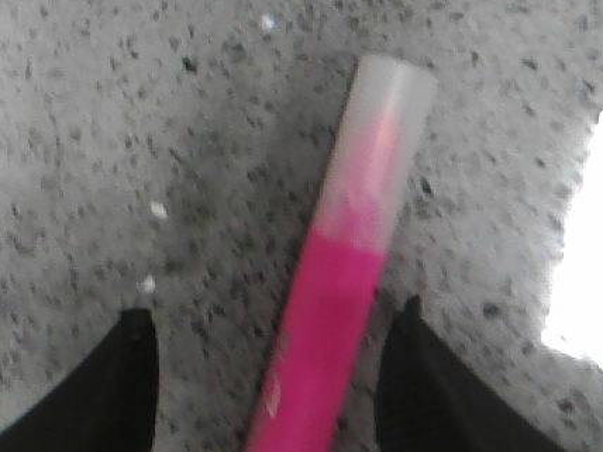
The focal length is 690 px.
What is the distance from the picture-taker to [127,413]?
0.090 metres

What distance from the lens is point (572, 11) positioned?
136 millimetres

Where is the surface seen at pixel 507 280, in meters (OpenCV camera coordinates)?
(0.040, 0.010, 0.140)

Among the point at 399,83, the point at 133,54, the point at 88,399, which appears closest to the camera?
the point at 88,399

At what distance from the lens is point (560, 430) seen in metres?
0.139

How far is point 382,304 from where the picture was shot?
0.144 m

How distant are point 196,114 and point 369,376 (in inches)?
2.60

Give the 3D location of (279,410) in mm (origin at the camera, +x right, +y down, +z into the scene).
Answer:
(-4, 34, 134)

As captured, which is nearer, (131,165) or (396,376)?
(396,376)

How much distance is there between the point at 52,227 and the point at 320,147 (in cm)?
6.4

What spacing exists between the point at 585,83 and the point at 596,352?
0.168 feet

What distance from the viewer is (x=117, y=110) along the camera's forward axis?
0.502 feet

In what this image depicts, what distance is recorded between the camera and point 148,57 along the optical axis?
15.1 cm

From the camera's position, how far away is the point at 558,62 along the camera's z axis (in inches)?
5.37

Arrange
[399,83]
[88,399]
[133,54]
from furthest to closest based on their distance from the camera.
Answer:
[133,54], [399,83], [88,399]

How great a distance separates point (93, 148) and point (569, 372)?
0.356ft

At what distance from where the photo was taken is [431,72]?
0.461 feet

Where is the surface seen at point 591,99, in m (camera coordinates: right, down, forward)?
(0.056, -0.025, 0.136)

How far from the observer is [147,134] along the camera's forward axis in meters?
0.152

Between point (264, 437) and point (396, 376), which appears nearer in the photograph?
point (396, 376)

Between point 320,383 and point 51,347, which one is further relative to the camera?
point 51,347
